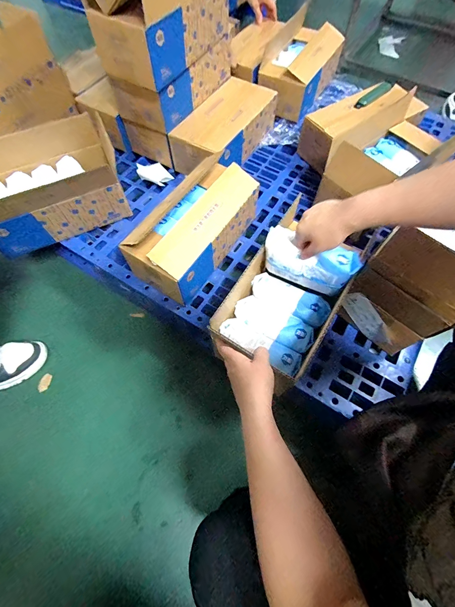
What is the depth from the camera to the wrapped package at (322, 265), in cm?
52.0
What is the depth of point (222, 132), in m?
0.79
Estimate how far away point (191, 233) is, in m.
0.62
